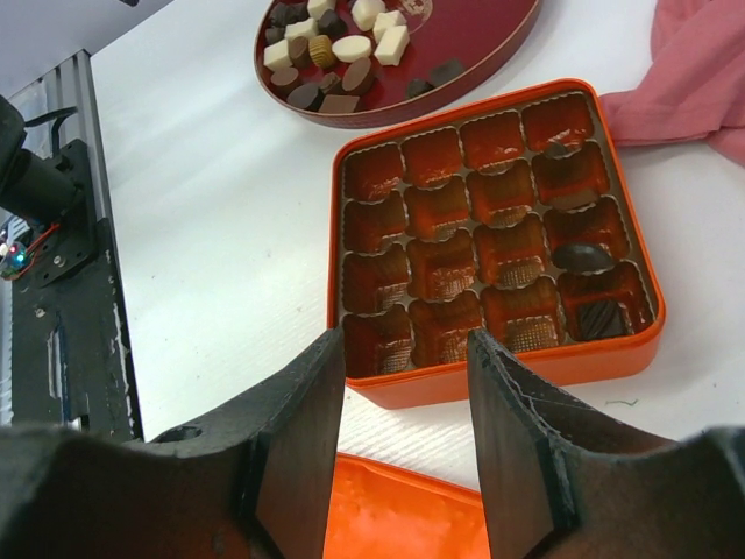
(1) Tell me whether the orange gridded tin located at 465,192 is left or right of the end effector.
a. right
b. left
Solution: a. right
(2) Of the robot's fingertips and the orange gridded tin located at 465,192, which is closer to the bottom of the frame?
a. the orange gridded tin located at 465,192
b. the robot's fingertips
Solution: b. the robot's fingertips
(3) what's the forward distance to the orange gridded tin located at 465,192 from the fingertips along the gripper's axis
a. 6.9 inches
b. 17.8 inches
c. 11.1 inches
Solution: a. 6.9 inches
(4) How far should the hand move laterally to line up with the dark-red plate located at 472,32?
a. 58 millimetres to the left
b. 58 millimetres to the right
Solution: b. 58 millimetres to the right
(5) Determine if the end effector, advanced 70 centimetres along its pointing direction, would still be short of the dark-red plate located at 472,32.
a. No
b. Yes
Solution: a. No
